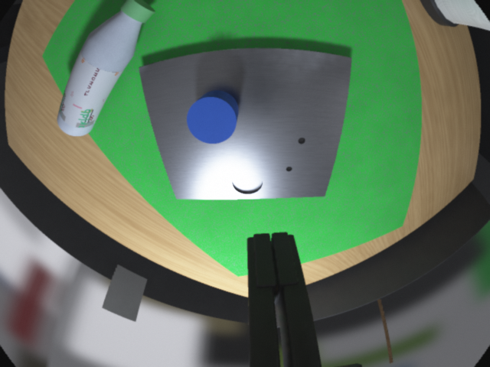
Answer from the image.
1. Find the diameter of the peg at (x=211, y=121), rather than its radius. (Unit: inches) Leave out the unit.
1.7
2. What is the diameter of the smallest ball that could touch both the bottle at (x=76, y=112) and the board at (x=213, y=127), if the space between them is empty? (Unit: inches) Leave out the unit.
0.5
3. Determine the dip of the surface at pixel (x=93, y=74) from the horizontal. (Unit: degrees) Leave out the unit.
31
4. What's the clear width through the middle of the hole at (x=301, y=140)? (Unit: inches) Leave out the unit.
0.3
